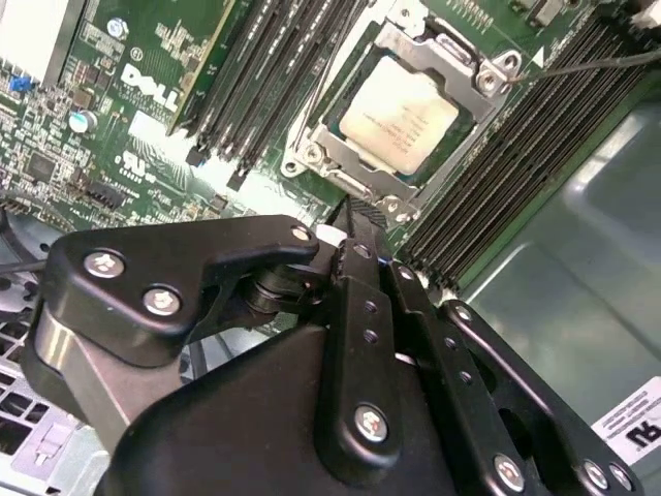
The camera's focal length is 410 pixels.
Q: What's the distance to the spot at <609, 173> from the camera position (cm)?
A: 19 centimetres
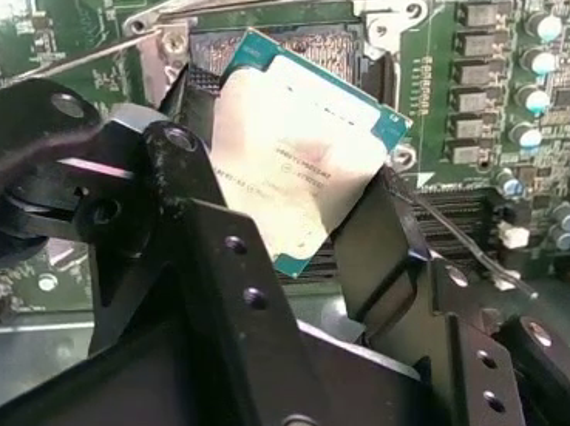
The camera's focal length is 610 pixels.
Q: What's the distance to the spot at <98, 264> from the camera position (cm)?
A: 11 centimetres
